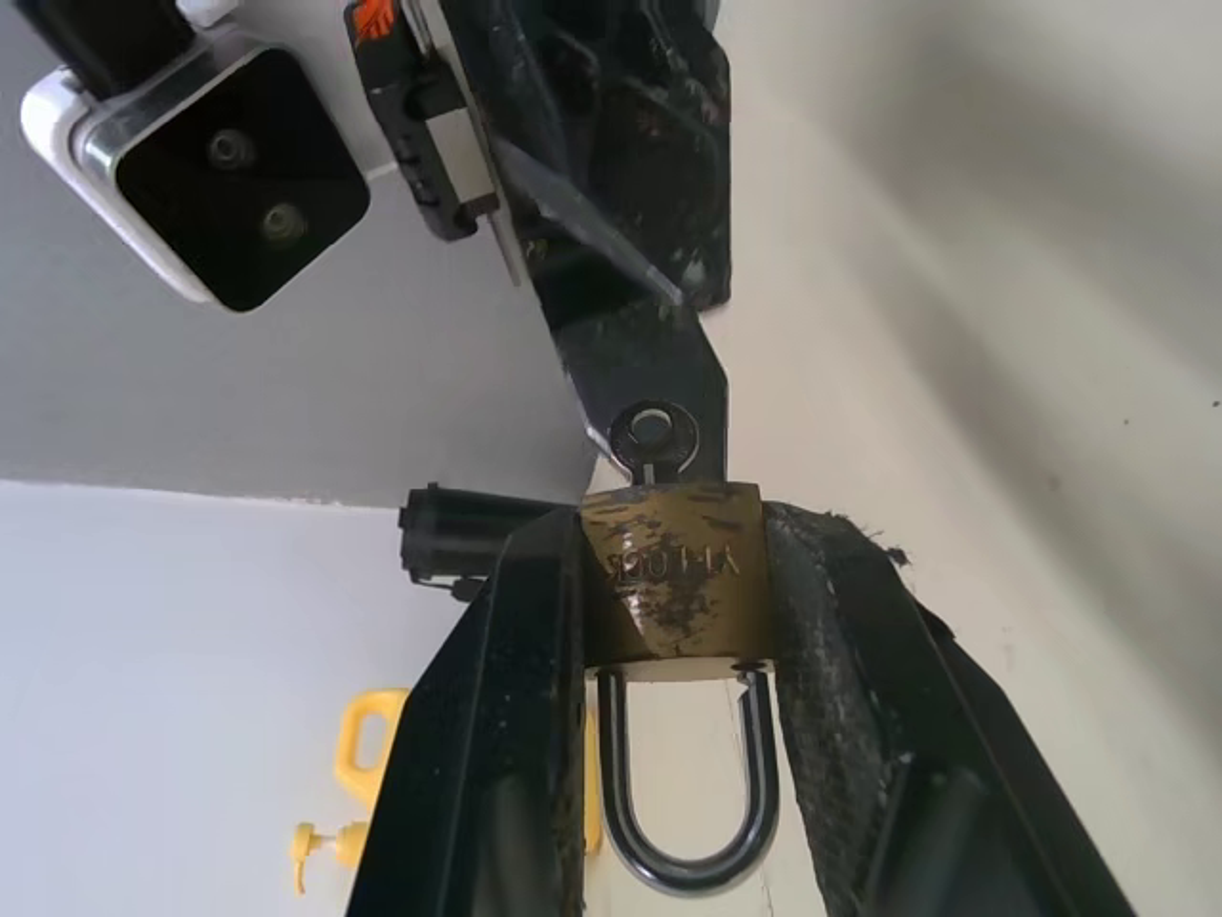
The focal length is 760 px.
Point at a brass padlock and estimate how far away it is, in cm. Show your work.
Pixel: (680, 612)
Opposite edges: (605, 584), (769, 578)
Span in pixels = √((769 − 605)² + (584 − 578)²) = 164 px
Physical span ≈ 2.0 cm
Depth = focal length × physical span ÷ span in pixels = 760 × 2.0 ÷ 164 = 9.3 cm
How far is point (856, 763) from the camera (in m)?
0.066
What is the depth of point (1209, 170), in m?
0.150
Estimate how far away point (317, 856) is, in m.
0.641
